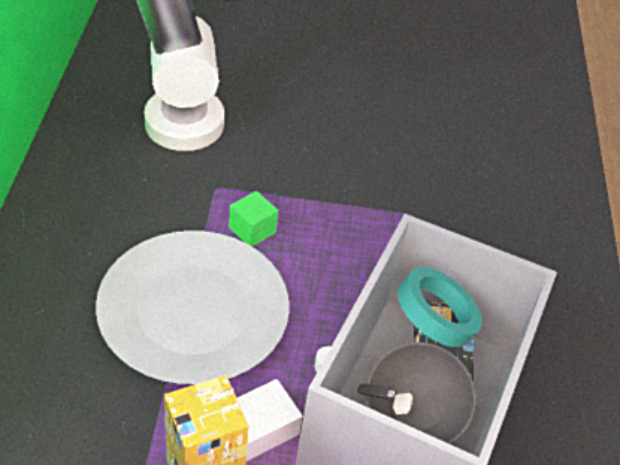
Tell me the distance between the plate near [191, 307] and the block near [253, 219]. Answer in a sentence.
The real-world distance between the plate near [191, 307] and the block near [253, 219] is approximately 0.16 meters.
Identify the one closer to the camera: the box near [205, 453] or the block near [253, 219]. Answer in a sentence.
From the camera's viewpoint, the closer of the box near [205, 453] and the block near [253, 219] is the box.
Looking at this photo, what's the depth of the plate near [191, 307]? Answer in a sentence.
From the viewpoint of this photo, the plate near [191, 307] is 1.25 meters away.
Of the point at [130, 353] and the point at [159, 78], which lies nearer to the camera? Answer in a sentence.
From the camera's viewpoint, the closer of the point at [130, 353] and the point at [159, 78] is the point at [130, 353].
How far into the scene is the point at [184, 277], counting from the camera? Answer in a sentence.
Measured from the camera, the point at [184, 277] is 1.29 meters away.
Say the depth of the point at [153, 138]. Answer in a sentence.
Along the camera's viewing axis, the point at [153, 138] is 1.47 meters out.
